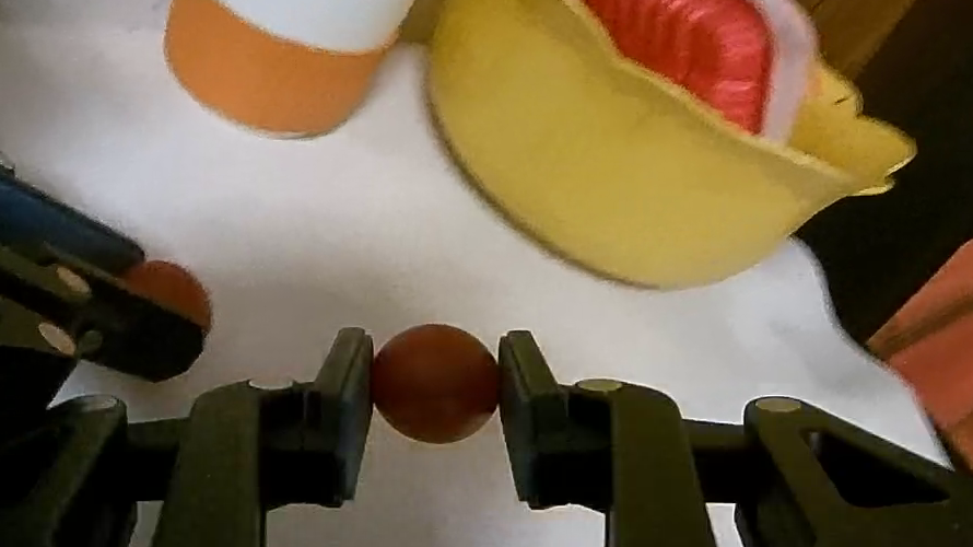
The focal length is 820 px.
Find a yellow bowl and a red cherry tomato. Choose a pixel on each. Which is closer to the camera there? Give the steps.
Yellow bowl: at (605, 159), depth ~ 26.3 cm
Red cherry tomato: at (435, 376), depth ~ 14.2 cm
Depths: 14.2 < 26.3
Closer: red cherry tomato
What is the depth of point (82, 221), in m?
0.18
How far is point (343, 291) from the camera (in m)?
0.25
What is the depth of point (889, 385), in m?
0.36
